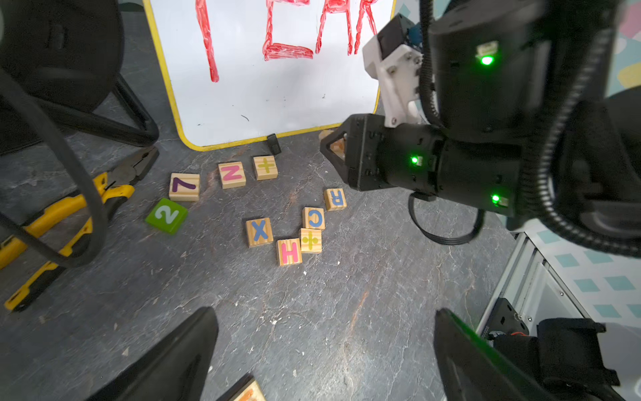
[request] Grasp planning: width of the sign block at [259, 227] in mm? Roughly is fine. Say it as you would aloud.
[reply] twenty-nine millimetres
[request] Checking: how far is the cube at [183, 182] from my camera right now in mm? Roughly is fine. Say it as you would aloud.
[reply] two hundred sixty-eight millimetres
[request] Could you estimate how far the sign block at [259, 227] is from the camera in mm? Roughly is fine. Say it as you would aloud.
[reply] two hundred eighty-three millimetres
[request] From where this photo was taken, how far away is the whiteboard in mm? Roughly is fine. Say it as you would aloud.
[reply] two hundred ninety-two millimetres
